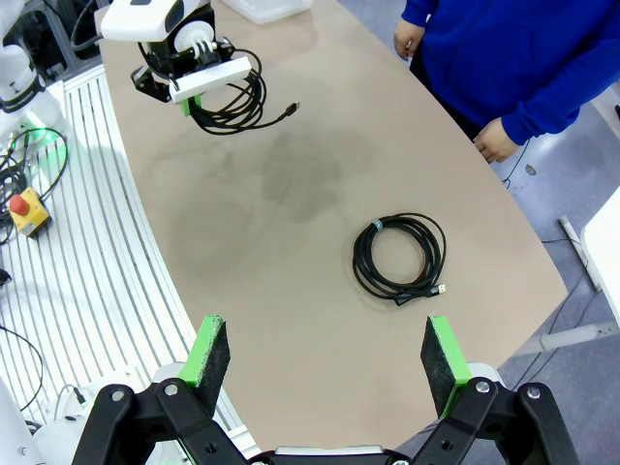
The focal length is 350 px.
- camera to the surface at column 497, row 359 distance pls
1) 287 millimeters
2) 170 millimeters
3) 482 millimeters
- 3
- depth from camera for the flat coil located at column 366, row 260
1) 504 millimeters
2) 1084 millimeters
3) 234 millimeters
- 1
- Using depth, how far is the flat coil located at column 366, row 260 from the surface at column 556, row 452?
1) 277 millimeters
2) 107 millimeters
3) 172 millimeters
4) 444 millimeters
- 4
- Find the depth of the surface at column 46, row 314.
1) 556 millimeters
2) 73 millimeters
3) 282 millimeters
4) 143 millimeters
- 1
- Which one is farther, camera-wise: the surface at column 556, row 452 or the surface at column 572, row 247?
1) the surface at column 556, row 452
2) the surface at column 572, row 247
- 2
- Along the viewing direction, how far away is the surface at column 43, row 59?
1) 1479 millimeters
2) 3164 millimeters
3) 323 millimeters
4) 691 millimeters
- 1
